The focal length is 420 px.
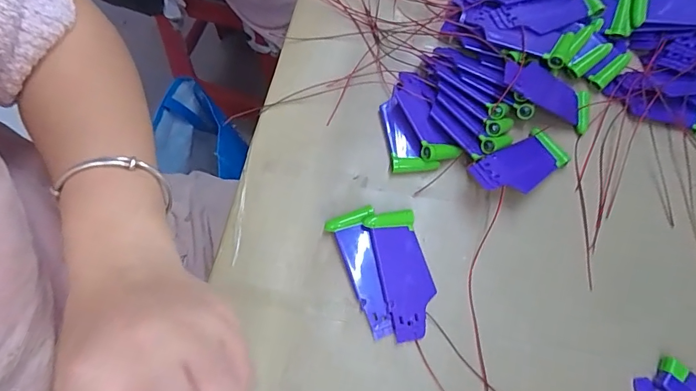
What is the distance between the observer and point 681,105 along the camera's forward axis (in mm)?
345

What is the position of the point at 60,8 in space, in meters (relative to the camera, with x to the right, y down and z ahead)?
(-0.179, -0.117, 0.261)

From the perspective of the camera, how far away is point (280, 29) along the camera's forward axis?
28.95 inches

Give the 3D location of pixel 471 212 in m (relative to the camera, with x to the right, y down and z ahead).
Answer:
(0.095, 0.013, 0.323)

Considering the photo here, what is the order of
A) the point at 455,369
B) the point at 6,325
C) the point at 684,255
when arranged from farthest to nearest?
1. the point at 684,255
2. the point at 455,369
3. the point at 6,325

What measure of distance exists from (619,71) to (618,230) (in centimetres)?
14.2

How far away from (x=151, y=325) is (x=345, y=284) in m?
0.156

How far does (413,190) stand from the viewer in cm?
33.0

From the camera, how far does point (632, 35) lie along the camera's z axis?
379mm

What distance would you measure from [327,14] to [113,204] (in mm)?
261

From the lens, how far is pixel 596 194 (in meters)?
0.327

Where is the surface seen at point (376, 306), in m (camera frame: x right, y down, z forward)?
(0.019, 0.076, 0.289)

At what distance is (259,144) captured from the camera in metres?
0.344

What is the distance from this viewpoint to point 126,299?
18.3 centimetres

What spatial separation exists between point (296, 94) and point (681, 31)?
33.7 cm

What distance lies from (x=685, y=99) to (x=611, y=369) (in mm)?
230

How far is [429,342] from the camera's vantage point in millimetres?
284

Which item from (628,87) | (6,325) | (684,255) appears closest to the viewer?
(6,325)

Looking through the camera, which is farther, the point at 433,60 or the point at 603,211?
the point at 433,60

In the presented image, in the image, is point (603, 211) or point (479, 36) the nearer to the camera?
point (603, 211)

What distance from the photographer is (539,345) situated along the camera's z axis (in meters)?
0.284

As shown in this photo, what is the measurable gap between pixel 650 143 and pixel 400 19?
23.7cm

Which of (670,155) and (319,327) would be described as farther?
(670,155)
